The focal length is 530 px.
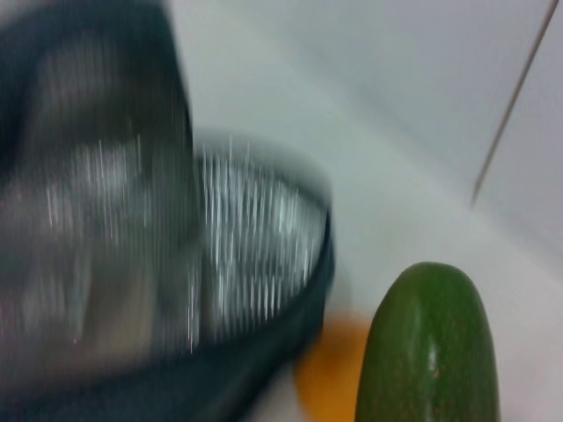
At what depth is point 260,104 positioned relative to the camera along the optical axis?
1.629 ft

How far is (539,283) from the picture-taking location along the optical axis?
1.315 ft

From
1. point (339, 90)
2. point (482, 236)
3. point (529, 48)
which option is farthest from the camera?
point (339, 90)

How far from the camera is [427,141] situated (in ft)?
1.52

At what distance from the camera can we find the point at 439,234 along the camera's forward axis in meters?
0.42

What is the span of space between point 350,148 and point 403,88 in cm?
6.7

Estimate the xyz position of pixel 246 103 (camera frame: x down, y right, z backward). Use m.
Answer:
(-0.102, -0.038, -0.496)

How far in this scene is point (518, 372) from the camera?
1.192 feet

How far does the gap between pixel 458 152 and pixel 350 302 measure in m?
0.16

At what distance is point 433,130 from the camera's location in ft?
1.48

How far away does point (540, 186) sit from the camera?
0.39 meters

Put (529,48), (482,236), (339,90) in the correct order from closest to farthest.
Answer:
(529,48)
(482,236)
(339,90)

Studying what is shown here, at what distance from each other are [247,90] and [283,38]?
0.08 m

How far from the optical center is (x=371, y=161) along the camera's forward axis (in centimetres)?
46.3

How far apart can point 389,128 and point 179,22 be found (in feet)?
0.81

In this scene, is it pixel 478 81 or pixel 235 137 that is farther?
pixel 235 137

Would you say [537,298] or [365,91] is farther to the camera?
[365,91]

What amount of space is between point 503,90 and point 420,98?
80 mm

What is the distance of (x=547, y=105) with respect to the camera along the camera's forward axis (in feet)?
1.16

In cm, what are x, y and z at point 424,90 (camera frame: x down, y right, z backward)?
(-10.0, 11.1, -43.4)

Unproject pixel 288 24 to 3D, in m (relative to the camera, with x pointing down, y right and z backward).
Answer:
(-0.189, 0.001, -0.536)

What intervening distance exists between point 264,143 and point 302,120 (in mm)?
44

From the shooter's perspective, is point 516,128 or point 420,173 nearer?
point 516,128
